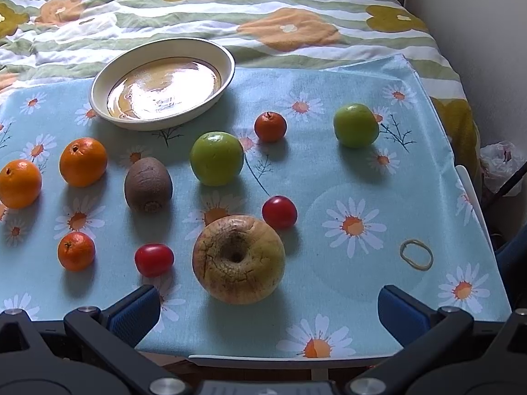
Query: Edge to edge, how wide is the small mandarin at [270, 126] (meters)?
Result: Best guess: 0.037 meters.
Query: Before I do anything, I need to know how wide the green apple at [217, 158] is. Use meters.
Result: I'd put it at 0.054 meters.
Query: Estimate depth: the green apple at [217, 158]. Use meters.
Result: Around 0.323 meters.
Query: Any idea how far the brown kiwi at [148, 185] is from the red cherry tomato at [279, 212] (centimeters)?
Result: Around 12.7 centimeters.
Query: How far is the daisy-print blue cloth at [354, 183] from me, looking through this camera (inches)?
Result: The camera is 14.2 inches from the daisy-print blue cloth at [354, 183].
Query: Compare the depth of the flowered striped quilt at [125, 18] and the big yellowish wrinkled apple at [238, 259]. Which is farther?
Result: The flowered striped quilt, it's more distant.
